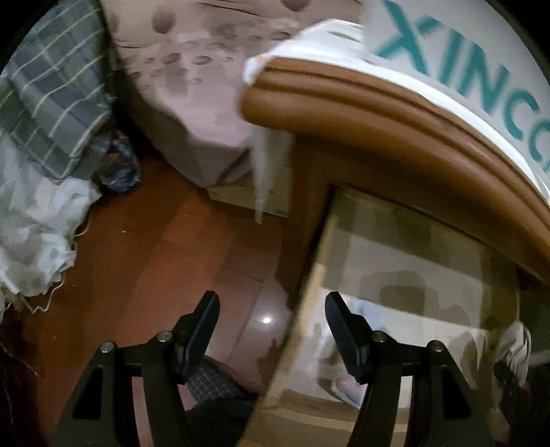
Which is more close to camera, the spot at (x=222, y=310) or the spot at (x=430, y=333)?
the spot at (x=430, y=333)

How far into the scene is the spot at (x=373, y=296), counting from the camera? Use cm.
approximately 23.2 cm

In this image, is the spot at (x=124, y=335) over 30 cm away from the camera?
yes

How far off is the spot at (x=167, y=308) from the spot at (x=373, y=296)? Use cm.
approximately 47.9 cm

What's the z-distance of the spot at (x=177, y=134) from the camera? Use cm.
approximately 44.0 cm

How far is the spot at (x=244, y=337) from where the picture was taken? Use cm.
approximately 44.9 cm

